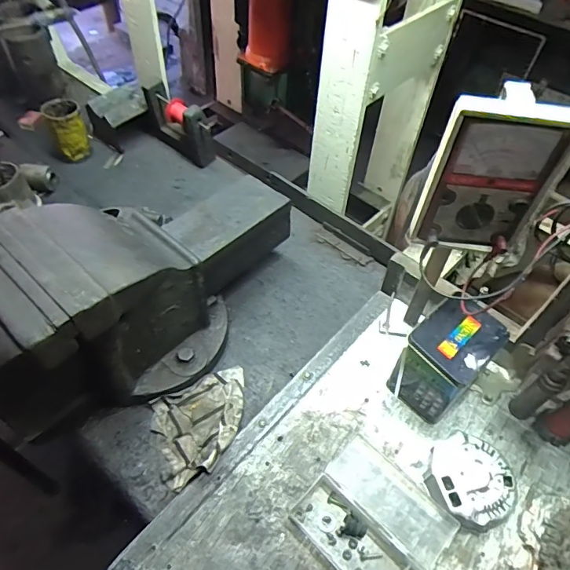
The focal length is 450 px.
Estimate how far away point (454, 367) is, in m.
0.597
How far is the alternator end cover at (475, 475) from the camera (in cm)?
58.8
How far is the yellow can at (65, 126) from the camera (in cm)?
98.4
